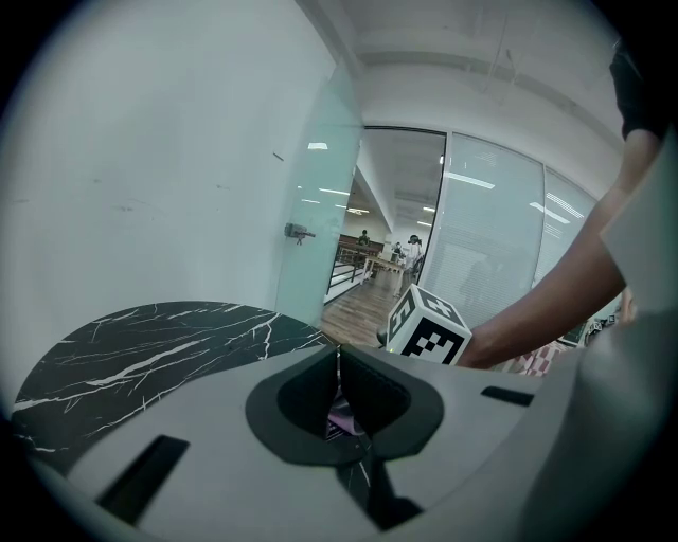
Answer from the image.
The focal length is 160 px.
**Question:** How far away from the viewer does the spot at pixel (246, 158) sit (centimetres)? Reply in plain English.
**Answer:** Relative to the camera, the spot at pixel (246, 158) sits at a depth of 60.6 centimetres.

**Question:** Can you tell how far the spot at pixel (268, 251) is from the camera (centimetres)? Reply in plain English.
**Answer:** The estimated depth of the spot at pixel (268, 251) from the camera is 91.8 centimetres.

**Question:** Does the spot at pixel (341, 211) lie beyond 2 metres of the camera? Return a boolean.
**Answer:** False

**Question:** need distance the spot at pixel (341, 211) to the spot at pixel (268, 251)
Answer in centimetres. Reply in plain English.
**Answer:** The distance separating the spot at pixel (341, 211) and the spot at pixel (268, 251) is roughly 90.9 centimetres.

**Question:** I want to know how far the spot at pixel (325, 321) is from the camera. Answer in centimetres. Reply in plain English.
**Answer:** Relative to the camera, the spot at pixel (325, 321) sits at a depth of 232.0 centimetres.

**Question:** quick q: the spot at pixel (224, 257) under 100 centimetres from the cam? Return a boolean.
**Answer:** True

